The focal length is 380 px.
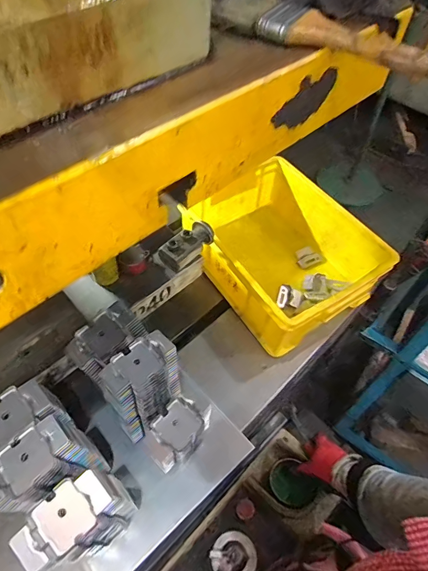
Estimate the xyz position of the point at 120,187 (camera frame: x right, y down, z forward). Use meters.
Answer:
(-0.062, -0.064, 0.247)

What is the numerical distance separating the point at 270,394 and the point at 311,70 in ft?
1.582

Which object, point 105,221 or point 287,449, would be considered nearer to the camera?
point 105,221

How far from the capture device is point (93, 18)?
22.0 cm

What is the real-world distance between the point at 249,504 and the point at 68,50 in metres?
0.683

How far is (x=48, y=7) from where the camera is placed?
0.203 m

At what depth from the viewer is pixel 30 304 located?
0.842ft

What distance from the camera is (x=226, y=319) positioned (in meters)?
0.697

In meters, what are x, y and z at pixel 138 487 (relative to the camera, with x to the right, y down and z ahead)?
(-0.107, 0.283, 0.541)

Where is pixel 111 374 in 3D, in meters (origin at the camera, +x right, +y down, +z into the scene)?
(-0.123, 0.107, 0.458)

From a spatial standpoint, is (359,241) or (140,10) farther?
(359,241)

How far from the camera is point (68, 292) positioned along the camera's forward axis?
22.51 inches

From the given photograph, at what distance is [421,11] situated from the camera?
6.948 feet

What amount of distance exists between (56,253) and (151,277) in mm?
364

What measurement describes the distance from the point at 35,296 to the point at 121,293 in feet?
1.095

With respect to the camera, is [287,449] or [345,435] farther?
[345,435]

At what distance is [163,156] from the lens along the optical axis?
26.3 cm

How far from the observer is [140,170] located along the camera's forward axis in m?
0.252

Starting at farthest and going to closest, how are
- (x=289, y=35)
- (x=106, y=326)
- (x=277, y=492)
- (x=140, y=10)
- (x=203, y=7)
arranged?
(x=277, y=492) > (x=106, y=326) > (x=289, y=35) > (x=203, y=7) > (x=140, y=10)

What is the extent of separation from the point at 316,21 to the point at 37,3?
24.6 centimetres

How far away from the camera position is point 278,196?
2.871 feet

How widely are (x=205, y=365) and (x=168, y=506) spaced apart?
0.694 ft

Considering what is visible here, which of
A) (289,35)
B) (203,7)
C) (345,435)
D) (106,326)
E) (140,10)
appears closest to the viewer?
(140,10)
